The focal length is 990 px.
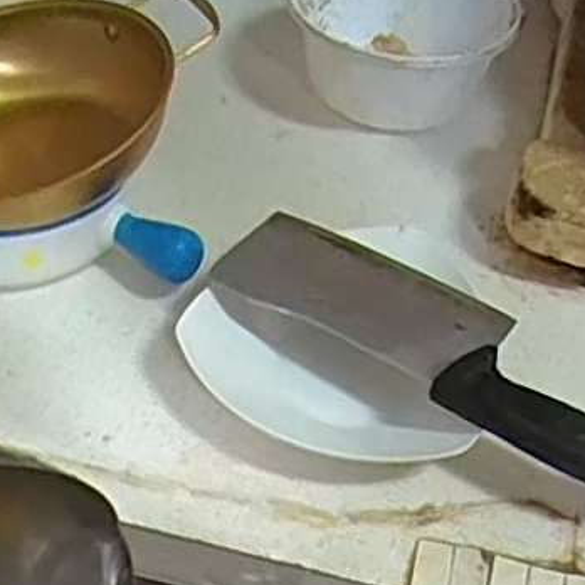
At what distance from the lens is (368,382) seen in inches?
20.98

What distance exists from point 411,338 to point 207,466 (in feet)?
0.42

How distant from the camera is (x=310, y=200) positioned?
678 mm

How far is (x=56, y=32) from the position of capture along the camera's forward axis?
63.1 centimetres

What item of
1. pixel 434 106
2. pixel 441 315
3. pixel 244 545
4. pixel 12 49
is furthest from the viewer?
pixel 434 106

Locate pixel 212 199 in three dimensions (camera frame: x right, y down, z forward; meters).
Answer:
(-0.054, -0.063, 0.677)

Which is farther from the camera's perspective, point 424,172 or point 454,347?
point 424,172

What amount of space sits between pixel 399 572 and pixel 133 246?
0.25 m

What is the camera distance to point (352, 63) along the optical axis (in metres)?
0.68

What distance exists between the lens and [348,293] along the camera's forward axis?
1.797ft

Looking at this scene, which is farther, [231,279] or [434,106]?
[434,106]

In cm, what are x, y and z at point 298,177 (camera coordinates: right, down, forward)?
(0.4, -7.9, 69.2)

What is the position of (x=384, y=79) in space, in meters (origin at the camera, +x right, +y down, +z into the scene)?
(0.063, -0.144, 0.683)

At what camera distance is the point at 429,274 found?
0.57 metres

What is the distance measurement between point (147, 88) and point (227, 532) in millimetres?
292

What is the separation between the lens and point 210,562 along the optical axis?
482 millimetres

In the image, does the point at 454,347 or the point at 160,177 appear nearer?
the point at 454,347

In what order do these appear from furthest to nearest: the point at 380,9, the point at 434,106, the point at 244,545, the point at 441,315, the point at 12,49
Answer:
the point at 380,9 → the point at 434,106 → the point at 12,49 → the point at 441,315 → the point at 244,545

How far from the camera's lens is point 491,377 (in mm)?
498

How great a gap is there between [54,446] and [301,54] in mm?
357

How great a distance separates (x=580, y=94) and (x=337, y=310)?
244 millimetres

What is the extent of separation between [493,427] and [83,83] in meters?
0.34

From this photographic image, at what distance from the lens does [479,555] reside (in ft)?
1.60
